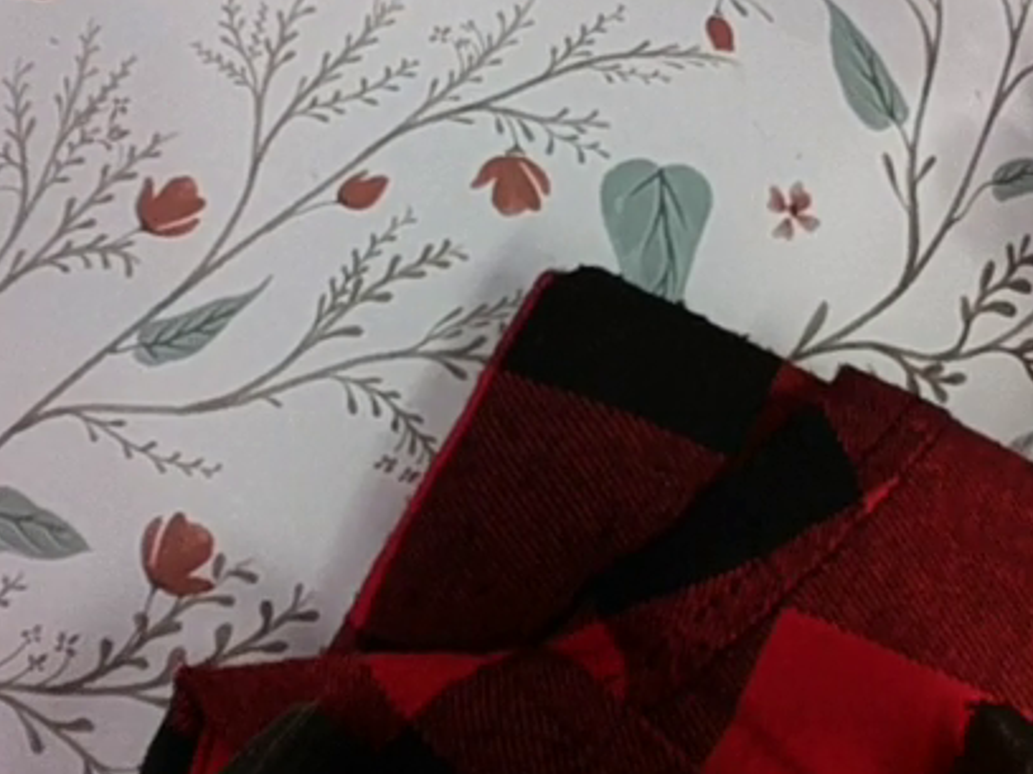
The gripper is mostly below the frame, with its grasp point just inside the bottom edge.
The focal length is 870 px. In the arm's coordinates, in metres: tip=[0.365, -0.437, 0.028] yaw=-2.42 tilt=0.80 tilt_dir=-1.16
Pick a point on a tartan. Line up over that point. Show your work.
Tartan: at (681, 628)
Where the gripper would land: (649, 755)
Gap right in the picture ~ 0.005 m
Gap up in the picture ~ 0.016 m
Picture right, in the arm's axes = (cos(yaw), sin(yaw)) = (cos(-2.42), sin(-2.42)) = (-0.751, -0.661)
Picture up, in the arm's axes = (-sin(yaw), cos(yaw)) = (0.661, -0.751)
Move = gap right * picture right + gap up * picture up = 0.005 * (-0.751, -0.661) + 0.016 * (0.661, -0.751) = (0.007, -0.015) m
Goal = tip + move = (0.365, -0.437) + (0.007, -0.015) = (0.372, -0.452) m
Distance to move = sqrt(0.007**2 + (-0.015)**2) = 0.017 m
Lined up to begin with (within 0.02 m)? 0.017 < 0.02, so yes
